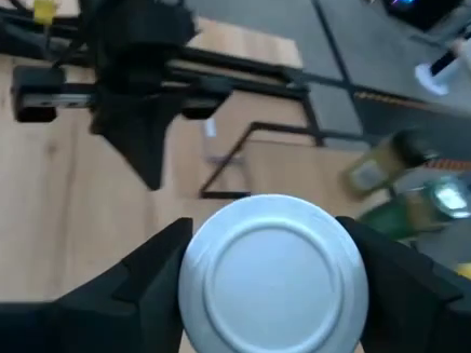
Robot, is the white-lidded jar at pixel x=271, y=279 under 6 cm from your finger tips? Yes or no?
Yes

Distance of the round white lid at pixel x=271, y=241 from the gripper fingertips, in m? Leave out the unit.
0.028

